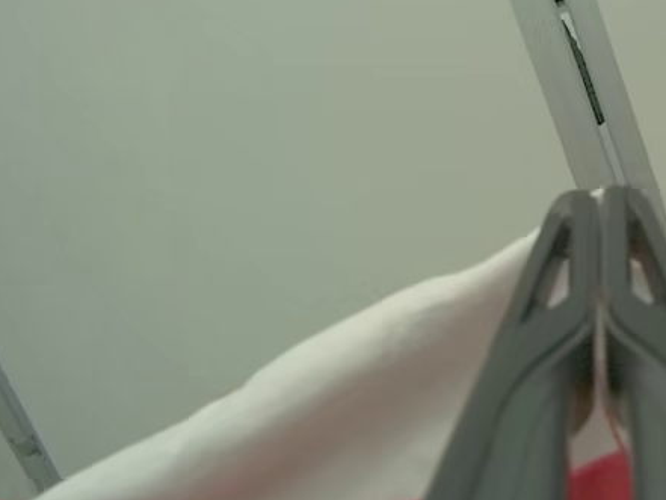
What distance is the surface at (416, 95) from the camera at? Answer in a sentence.
The depth is 65.0 cm.
Where along the depth axis is the surface at (444, 49), counting from the camera? Tell me briefly.
Looks like 61.8 cm.
How much depth separates the surface at (307, 89) from the surface at (165, 263)? Tell me briefly.
16.8 cm.
